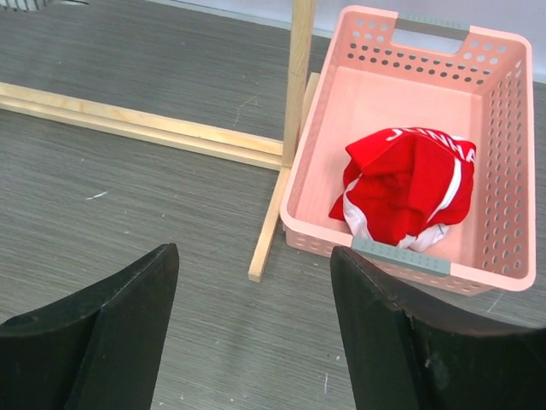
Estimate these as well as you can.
- How far from the tips of my gripper is the pink basket at (392, 85)? Round it.
- Close to 16 inches.
